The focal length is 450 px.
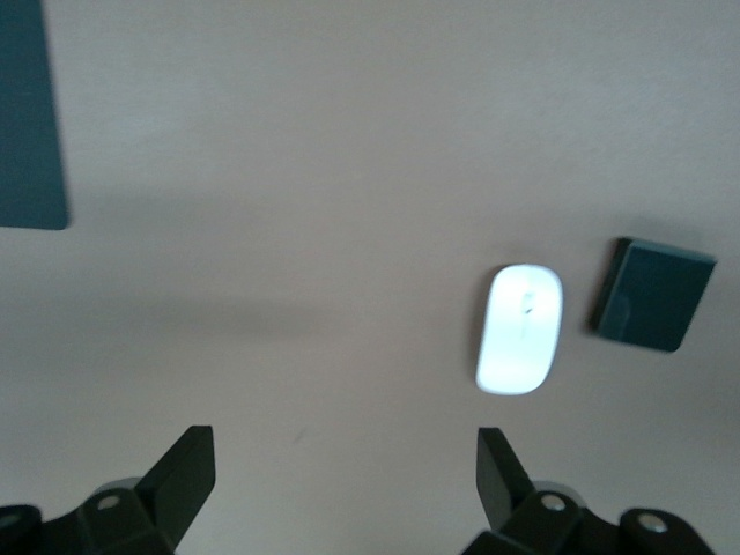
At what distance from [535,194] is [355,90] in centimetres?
15.8

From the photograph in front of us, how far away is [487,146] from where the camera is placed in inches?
13.31

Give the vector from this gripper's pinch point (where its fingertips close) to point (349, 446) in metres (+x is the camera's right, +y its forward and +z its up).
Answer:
(-0.012, 0.246, -0.089)

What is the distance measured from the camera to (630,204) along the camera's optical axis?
349 millimetres

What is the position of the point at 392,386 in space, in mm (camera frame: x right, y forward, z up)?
(17, 394, -91)

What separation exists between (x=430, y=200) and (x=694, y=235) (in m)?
0.214

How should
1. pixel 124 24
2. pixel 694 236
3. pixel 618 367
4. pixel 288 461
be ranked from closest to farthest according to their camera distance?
pixel 124 24, pixel 694 236, pixel 618 367, pixel 288 461

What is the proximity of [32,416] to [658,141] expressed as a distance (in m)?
0.580

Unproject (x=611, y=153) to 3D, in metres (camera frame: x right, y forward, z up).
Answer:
(0.181, 0.339, 0.099)

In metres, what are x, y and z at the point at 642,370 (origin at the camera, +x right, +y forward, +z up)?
(0.234, 0.387, -0.077)

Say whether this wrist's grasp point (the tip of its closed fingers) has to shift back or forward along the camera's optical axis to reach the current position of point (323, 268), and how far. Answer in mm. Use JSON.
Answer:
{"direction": "forward", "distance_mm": 201}

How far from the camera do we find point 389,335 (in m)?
0.381

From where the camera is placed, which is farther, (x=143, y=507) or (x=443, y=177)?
(x=443, y=177)

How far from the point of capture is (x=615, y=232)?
1.165 feet

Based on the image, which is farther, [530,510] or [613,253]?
[613,253]

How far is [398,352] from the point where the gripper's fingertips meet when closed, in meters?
0.223

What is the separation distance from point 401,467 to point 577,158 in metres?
0.306

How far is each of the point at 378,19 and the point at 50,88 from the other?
0.247 m

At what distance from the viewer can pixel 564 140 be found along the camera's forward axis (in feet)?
1.104

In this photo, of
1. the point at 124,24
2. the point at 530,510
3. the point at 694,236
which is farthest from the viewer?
the point at 694,236

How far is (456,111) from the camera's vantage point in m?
0.332

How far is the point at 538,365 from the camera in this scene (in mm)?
361

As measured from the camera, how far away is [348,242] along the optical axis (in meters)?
0.359

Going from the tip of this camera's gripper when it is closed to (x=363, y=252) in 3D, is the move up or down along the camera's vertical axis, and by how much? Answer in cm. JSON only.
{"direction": "up", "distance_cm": 8.6}

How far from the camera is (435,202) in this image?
35.0cm

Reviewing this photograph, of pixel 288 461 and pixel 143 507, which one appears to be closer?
pixel 143 507

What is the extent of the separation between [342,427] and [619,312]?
0.832 ft
